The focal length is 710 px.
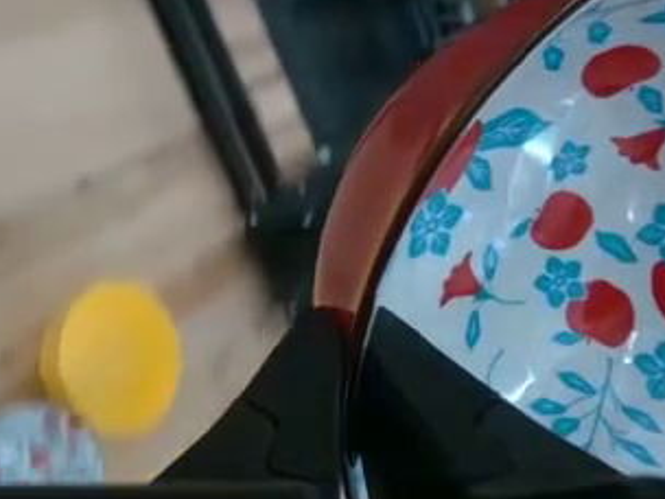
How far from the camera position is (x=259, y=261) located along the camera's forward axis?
78.1 cm

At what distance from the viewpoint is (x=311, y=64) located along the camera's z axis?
7.785 ft

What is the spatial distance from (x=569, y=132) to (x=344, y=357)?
3.37 inches

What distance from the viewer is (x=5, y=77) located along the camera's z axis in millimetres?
559

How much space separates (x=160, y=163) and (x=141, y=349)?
0.205m

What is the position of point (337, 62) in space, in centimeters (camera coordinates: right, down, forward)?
(1.6, -67.0, 252.0)

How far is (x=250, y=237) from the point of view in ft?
2.547

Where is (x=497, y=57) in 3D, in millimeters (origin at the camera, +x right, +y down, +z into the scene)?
(22, -26, 96)

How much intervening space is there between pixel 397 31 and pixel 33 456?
2796mm

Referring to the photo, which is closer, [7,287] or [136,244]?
[7,287]

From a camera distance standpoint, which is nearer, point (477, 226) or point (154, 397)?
point (477, 226)

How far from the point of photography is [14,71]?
569mm

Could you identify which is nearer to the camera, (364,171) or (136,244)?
(364,171)

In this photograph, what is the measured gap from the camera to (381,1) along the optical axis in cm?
295.9

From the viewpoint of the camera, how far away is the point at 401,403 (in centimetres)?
7.7

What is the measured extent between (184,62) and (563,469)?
74.4 centimetres

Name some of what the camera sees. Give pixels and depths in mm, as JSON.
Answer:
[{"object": "mini bowl", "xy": [631, 195], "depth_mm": 160}, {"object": "red outer wall", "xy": [421, 123], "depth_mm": 102}]

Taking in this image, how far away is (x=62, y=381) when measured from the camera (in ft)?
1.676
